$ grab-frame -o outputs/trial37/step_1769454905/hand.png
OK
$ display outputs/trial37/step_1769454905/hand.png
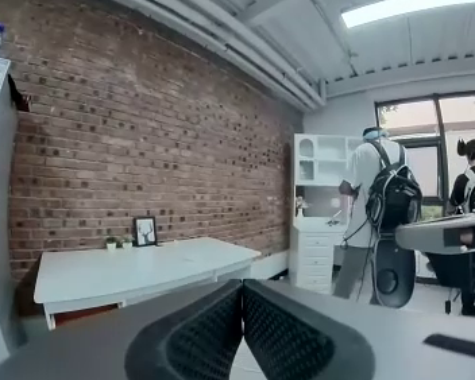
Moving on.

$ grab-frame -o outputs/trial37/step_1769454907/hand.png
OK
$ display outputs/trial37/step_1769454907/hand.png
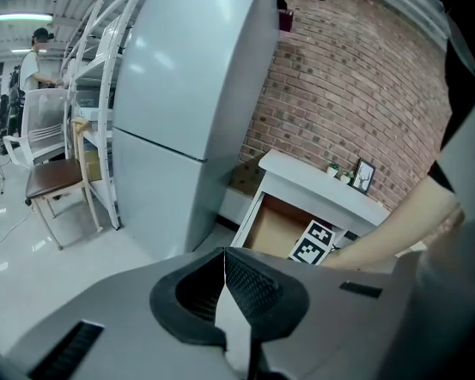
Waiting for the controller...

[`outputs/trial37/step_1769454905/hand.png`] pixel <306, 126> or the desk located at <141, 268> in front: desk located at <141, 268>
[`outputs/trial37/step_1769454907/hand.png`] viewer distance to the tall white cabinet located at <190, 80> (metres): 0.26
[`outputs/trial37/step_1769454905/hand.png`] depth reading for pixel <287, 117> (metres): 2.88
